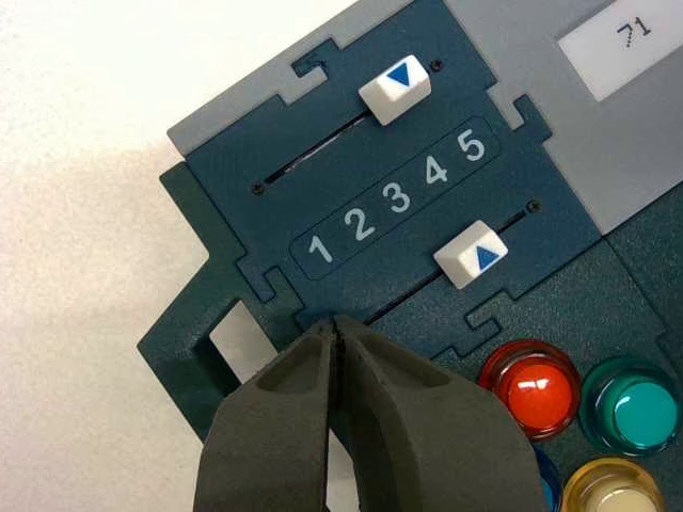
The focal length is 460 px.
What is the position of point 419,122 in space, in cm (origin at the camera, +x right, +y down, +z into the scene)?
(2.3, -4.0, 14.0)

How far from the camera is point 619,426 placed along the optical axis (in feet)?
0.472

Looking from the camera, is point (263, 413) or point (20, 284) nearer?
point (263, 413)

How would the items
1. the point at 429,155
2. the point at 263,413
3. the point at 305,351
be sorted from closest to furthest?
1. the point at 263,413
2. the point at 305,351
3. the point at 429,155

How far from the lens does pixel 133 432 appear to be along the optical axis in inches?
5.97

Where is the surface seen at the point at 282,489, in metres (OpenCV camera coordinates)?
(-0.009, 0.035, 0.068)

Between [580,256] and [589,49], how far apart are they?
0.063 m

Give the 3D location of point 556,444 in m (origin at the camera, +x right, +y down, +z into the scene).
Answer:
(0.067, 0.059, 0.150)

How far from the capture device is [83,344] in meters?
0.150

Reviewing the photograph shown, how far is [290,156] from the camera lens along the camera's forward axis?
0.136 m

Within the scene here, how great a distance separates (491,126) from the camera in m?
0.143

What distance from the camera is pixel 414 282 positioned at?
14.1cm

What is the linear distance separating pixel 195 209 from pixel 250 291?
29 mm

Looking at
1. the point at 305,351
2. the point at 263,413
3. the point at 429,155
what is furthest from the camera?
the point at 429,155

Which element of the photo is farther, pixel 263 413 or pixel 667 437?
pixel 667 437

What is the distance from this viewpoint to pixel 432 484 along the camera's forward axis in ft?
0.229

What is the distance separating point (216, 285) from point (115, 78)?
81 millimetres

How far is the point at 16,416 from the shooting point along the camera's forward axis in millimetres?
147

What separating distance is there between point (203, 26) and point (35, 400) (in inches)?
5.50

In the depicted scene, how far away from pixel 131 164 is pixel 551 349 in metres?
0.147

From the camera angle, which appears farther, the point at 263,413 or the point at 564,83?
the point at 564,83

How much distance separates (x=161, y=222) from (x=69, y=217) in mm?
31

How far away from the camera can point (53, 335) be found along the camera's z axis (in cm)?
14.9
